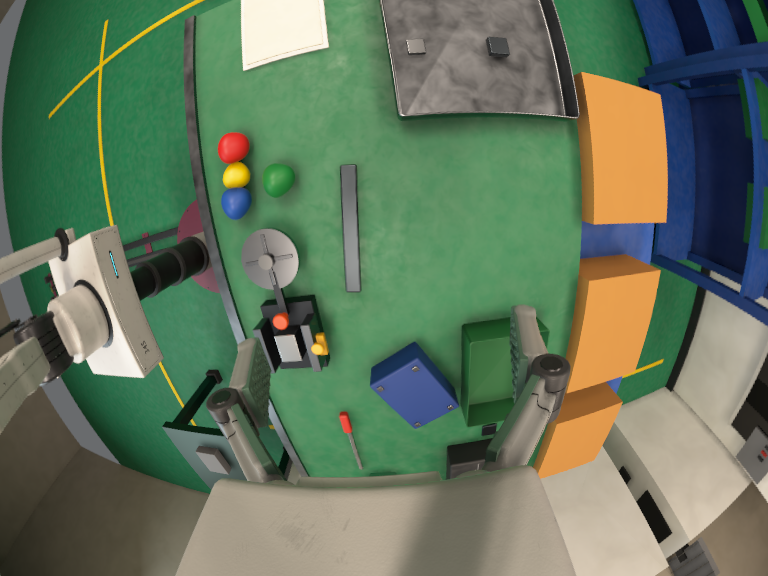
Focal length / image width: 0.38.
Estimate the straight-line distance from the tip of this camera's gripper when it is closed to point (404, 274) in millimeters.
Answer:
502

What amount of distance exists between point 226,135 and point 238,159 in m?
0.06

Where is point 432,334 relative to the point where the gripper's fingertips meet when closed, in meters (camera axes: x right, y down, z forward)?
(0.119, 0.084, 0.551)

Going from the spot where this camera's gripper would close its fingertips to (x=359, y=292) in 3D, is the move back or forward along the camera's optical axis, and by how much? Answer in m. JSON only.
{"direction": "forward", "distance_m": 0.513}

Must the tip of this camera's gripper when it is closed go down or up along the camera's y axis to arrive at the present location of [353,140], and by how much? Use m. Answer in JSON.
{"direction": "up", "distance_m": 0.332}

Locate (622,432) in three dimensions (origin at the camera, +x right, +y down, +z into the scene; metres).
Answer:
(1.970, 1.193, 1.648)

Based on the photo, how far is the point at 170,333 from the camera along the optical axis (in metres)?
1.66

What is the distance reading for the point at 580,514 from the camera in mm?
1065

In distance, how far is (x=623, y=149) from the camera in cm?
47.7

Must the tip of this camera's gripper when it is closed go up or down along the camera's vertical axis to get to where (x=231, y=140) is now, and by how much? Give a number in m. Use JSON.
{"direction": "up", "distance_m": 0.329}

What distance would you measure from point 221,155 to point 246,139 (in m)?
0.06

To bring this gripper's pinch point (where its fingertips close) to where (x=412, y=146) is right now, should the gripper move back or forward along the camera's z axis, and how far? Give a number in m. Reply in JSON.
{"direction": "forward", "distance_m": 0.397}

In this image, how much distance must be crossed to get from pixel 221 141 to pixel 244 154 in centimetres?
5.9

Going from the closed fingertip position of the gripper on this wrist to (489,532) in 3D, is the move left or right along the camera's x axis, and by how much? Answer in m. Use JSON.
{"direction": "right", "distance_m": 0.019}

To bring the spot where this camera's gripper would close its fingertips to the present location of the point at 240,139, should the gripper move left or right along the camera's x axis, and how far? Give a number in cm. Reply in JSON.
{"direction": "left", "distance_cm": 29.5}

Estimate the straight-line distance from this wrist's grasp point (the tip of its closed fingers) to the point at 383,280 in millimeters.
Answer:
504

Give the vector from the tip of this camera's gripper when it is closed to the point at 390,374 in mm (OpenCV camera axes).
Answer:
(15, 170, 501)

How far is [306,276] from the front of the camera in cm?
65.6

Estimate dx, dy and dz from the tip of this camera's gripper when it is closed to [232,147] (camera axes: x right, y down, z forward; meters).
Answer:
(-0.308, -0.315, 0.339)

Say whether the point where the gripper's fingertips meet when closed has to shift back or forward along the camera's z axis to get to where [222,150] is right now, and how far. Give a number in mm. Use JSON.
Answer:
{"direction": "forward", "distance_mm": 333}
